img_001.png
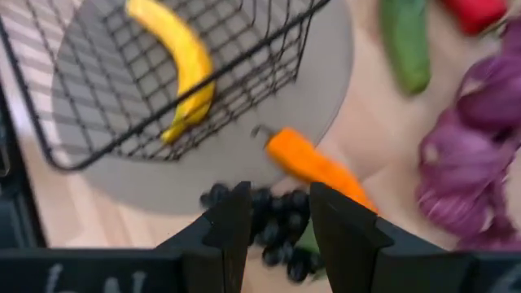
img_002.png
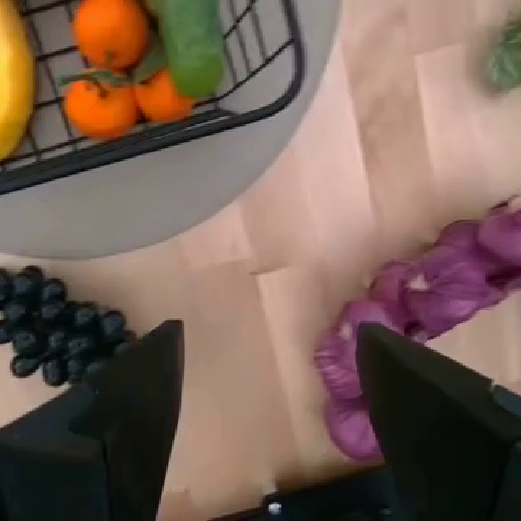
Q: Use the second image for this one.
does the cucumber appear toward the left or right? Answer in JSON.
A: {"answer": "left"}
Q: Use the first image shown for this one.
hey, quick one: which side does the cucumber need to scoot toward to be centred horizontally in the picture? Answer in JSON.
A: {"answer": "left"}
